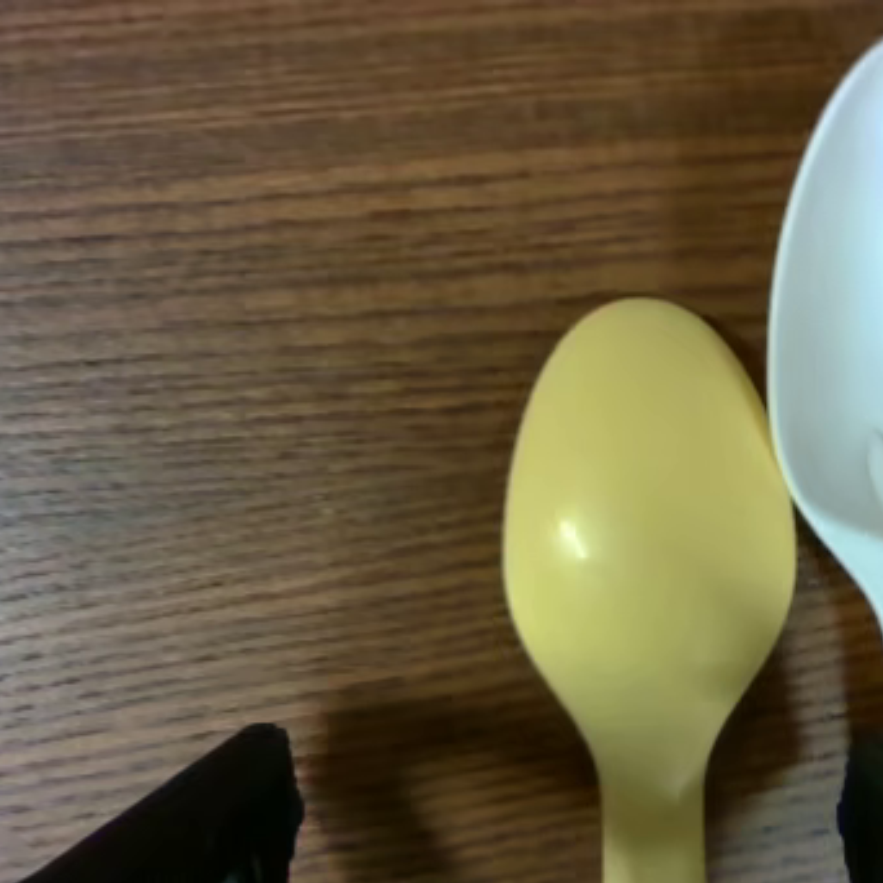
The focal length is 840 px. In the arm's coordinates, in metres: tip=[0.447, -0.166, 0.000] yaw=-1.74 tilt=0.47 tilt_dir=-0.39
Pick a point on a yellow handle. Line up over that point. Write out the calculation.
Yellow handle: at (654, 824)
Spot straight below the gripper: (558, 743)
Error right in the picture ≈ 0.012 m
Error up in the picture ≈ -0.008 m
Picture right, in the arm's axes = (cos(yaw), sin(yaw)) = (cos(-1.74), sin(-1.74)) = (-0.168, -0.986)
Picture up, in the arm's axes = (-sin(yaw), cos(yaw)) = (0.986, -0.168)
Move = error right × picture right + error up × picture up = 0.012 × (-0.168, -0.986) + (-0.008) × (0.986, -0.168) = (-0.010, -0.010) m
Goal = tip + move = (0.447, -0.166) + (-0.010, -0.010) = (0.437, -0.176) m
Length of the move = √((-0.010)² + (-0.010)²) = 0.014 m
Lined up already (within 0.02 m)? 0.014 < 0.02, so yes
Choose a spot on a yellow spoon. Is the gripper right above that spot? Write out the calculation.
Yellow spoon: at (646, 533)
Spot straight below the gripper: (558, 743)
Error right in the picture ≈ 0.010 m
Error up in the picture ≈ 0.027 m
Picture right, in the arm's axes = (cos(yaw), sin(yaw)) = (cos(-1.74), sin(-1.74)) = (-0.168, -0.986)
Picture up, in the arm's axes = (-sin(yaw), cos(yaw)) = (0.986, -0.168)
Move = error right × picture right + error up × picture up = 0.010 × (-0.168, -0.986) + 0.027 × (0.986, -0.168) = (0.025, -0.014) m
Goal = tip + move = (0.447, -0.166) + (0.025, -0.014) = (0.472, -0.180) m
Length of the move = √(0.025² + (-0.014)²) = 0.029 m
Lined up (within 0.02 m)? 0.029 ≥ 0.02, so no
